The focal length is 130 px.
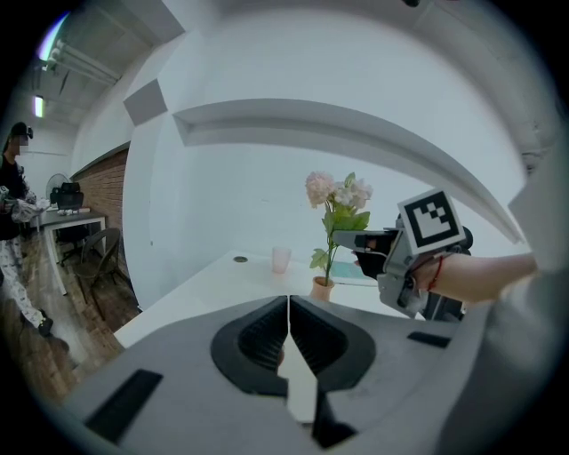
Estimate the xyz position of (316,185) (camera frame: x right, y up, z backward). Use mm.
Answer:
(54, 74, -227)

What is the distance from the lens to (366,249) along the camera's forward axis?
0.172 m

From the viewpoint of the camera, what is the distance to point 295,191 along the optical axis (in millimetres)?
639

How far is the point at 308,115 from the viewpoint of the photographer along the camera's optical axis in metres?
0.527

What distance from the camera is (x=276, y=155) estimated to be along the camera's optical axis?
0.621 m

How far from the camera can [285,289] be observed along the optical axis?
43.7cm

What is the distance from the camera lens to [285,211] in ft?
2.155

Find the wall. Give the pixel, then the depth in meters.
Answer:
(266, 177), 0.640 meters

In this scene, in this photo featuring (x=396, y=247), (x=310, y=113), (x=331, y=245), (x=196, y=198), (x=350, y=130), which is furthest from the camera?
(x=196, y=198)

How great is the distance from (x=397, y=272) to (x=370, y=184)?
2.056ft

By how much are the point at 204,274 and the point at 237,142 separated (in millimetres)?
654

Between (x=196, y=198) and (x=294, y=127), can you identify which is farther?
(x=196, y=198)

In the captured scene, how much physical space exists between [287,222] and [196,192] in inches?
21.70

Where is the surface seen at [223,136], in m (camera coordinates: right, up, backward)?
(-0.345, 0.507, -0.625)

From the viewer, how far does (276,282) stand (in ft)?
1.559

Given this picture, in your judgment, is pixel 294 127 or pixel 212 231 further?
pixel 212 231

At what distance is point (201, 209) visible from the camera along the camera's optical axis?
0.692 meters

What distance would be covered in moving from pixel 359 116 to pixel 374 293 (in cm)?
75.4
